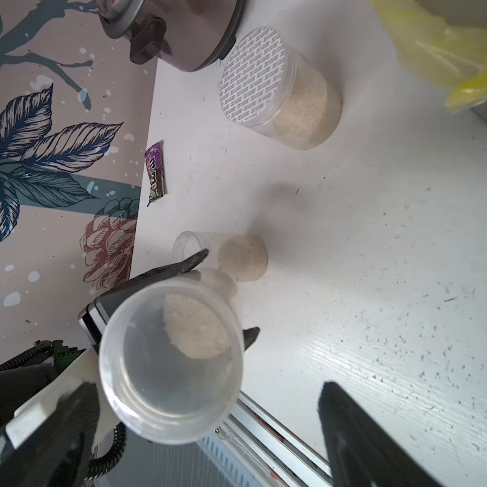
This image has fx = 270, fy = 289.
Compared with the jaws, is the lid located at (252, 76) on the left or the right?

Right

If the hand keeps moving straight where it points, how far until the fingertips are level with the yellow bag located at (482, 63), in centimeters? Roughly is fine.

About 7 cm

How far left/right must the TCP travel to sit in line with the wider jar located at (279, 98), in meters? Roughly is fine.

0.06 m to the right

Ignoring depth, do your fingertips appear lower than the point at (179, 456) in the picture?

No

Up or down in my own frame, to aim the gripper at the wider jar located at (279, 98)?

Up

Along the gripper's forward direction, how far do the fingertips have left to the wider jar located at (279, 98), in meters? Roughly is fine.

About 0.22 m

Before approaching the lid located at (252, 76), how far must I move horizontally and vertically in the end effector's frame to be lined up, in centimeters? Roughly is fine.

4 cm to the right, 10 cm up

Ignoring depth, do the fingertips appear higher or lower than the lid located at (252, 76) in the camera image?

Lower

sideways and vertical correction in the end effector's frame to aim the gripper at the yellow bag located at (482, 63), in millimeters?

109 mm to the right, 98 mm up

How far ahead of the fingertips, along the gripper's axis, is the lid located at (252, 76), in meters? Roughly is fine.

About 0.24 m

